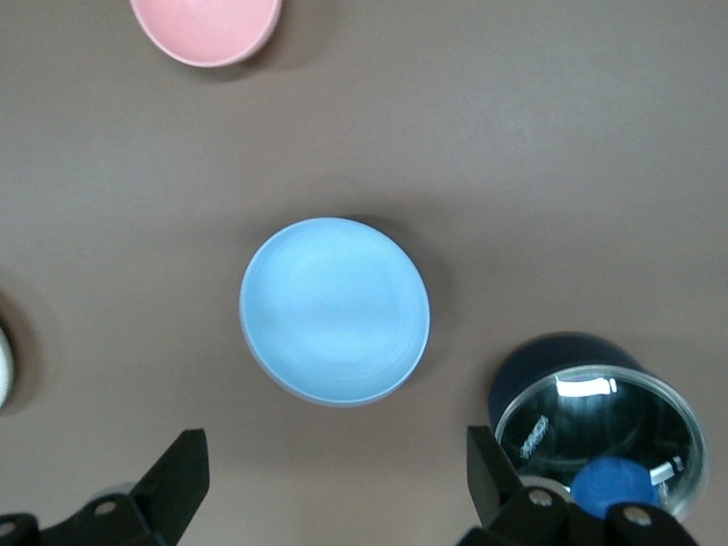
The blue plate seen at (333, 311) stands 2.6 centimeters high.
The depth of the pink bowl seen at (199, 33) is 42.5 centimeters.
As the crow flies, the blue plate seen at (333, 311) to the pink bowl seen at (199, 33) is 30.7 centimeters.
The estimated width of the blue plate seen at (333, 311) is 19.9 centimeters.
